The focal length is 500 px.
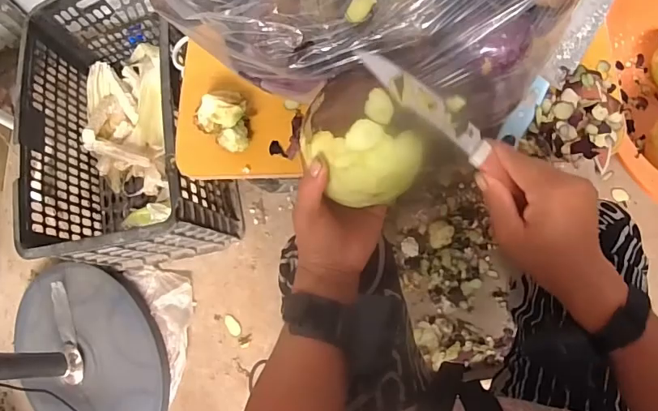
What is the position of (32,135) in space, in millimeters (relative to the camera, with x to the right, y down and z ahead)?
(-531, -97, 767)

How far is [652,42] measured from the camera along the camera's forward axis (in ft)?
2.614

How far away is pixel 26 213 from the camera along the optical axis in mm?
720

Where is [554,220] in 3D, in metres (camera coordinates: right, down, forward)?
(0.148, 0.013, 0.307)

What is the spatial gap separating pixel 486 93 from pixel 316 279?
26.5cm

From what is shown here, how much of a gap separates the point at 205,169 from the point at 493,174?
412 millimetres

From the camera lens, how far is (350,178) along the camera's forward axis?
0.382 metres

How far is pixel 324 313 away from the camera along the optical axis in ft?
1.343

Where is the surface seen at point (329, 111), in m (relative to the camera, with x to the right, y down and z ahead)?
(0.000, -0.073, 0.384)

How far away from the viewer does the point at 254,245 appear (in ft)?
3.019

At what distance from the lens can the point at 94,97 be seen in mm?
970

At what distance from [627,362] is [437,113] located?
0.235 meters

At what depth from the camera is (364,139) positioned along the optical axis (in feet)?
1.205

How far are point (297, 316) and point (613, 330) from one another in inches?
9.67

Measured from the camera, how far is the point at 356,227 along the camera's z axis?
43.4cm

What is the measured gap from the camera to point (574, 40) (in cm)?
54.8
